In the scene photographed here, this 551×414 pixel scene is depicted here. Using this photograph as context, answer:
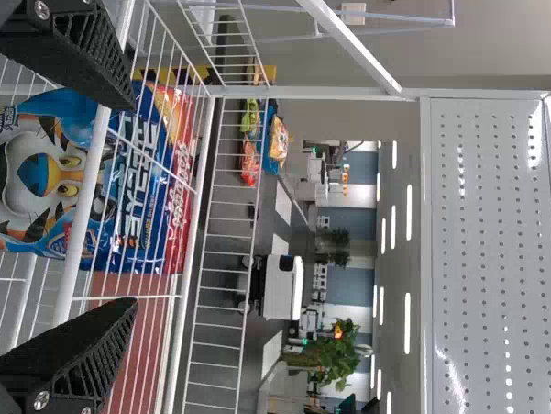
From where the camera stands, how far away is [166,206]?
1.709ft

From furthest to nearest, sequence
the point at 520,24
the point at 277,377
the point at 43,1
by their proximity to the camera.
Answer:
1. the point at 277,377
2. the point at 520,24
3. the point at 43,1

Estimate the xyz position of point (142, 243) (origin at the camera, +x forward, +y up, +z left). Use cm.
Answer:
(50.4, -5.1, 18.4)

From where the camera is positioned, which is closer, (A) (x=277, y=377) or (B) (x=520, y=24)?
(B) (x=520, y=24)

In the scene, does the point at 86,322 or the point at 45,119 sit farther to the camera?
the point at 45,119

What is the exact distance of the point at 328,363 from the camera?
679.1 centimetres

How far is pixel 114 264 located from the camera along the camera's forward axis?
48.4cm

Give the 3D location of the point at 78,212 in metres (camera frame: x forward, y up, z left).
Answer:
(0.321, -0.005, 0.174)

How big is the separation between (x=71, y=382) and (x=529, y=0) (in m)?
2.173

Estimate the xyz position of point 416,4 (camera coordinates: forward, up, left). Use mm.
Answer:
(1720, 989, -687)

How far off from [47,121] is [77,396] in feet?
1.498

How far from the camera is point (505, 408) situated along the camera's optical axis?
442 millimetres

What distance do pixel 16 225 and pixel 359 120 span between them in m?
1.794

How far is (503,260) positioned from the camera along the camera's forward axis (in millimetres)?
481

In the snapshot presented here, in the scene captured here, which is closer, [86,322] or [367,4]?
[86,322]

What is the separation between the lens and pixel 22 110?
1.547ft

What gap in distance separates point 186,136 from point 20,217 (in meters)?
0.240

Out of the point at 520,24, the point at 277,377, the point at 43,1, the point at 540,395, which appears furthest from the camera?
the point at 277,377

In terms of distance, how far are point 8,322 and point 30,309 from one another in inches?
1.33

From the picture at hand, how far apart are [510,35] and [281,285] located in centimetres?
310.5

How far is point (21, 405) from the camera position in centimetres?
9.0

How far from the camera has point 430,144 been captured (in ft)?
1.742

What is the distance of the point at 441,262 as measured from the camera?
49.1 centimetres
